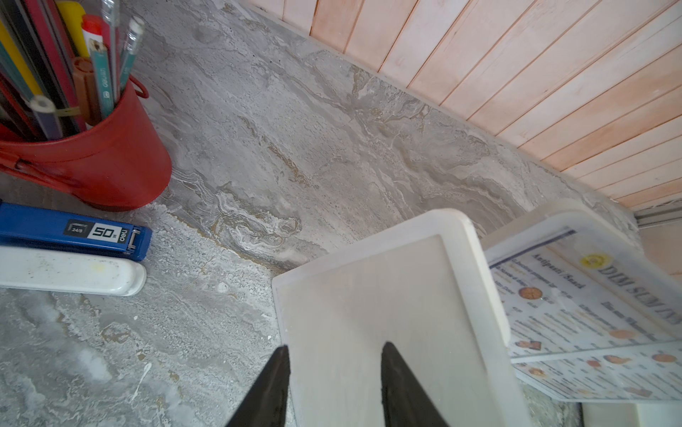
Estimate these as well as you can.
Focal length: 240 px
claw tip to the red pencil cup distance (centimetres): 21
